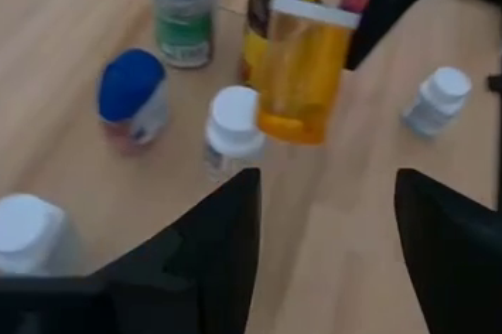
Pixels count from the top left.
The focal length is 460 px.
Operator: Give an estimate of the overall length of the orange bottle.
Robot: about 2.7 inches
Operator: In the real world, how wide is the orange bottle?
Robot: about 1.5 inches
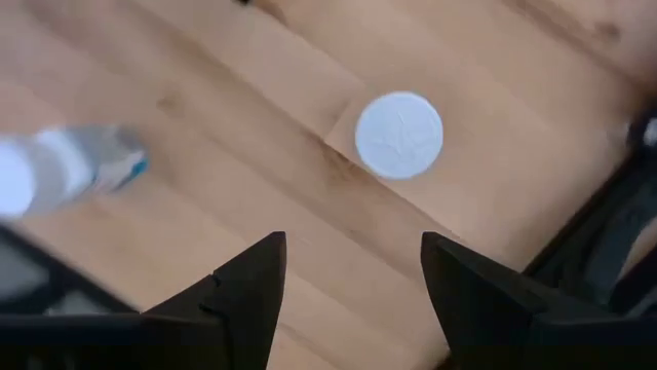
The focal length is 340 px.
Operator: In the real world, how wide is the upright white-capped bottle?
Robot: about 1.5 inches
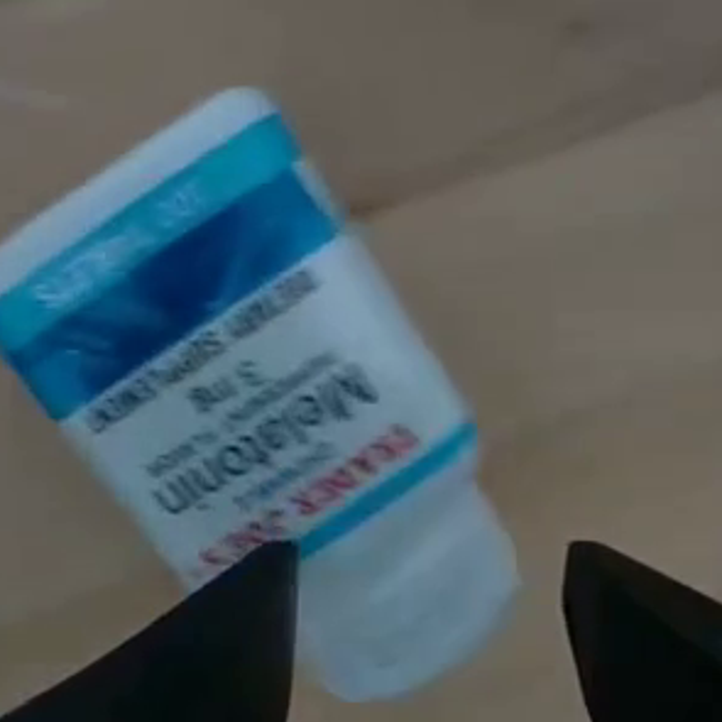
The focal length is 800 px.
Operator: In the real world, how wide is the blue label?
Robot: about 1.9 inches
